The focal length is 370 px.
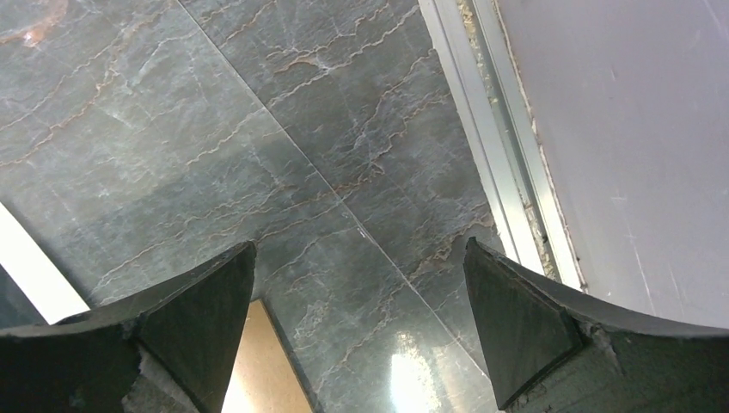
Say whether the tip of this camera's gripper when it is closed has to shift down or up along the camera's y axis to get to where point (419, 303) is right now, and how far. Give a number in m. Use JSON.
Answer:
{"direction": "down", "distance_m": 0.024}

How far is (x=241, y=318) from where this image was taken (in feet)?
0.428

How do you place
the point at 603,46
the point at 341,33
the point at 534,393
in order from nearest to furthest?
the point at 534,393
the point at 603,46
the point at 341,33

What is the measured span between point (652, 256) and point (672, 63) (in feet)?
0.253

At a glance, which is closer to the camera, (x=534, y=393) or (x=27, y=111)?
(x=534, y=393)

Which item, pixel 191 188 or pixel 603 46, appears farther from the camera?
pixel 191 188

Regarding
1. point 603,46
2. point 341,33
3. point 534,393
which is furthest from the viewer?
point 341,33

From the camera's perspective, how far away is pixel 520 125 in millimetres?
183

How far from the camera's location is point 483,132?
172 millimetres

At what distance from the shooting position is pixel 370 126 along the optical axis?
153 mm

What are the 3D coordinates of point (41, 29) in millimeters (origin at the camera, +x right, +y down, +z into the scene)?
(-128, -71, 148)

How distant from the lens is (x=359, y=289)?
159 mm

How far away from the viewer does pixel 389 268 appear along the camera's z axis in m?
0.158

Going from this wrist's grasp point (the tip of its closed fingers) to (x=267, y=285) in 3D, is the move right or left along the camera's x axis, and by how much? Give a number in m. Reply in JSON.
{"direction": "left", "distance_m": 0.039}

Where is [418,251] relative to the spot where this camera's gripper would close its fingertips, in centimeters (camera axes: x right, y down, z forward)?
(2.5, 0.2, 0.8)

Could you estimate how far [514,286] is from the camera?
100mm

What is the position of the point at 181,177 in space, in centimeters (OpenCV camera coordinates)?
(-7.5, -1.2, 15.3)

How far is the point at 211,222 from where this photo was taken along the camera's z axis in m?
0.155

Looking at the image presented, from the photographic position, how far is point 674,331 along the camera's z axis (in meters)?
0.060

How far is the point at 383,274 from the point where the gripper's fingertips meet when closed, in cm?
1.8

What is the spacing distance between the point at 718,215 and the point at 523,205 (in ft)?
0.267

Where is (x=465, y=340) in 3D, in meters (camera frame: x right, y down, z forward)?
(0.045, 0.058, 0.161)

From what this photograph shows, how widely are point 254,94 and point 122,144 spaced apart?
0.058 metres

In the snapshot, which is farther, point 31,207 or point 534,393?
point 31,207

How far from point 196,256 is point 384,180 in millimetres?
86

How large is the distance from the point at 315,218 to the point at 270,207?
0.063 feet

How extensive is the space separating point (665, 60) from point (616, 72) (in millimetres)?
19
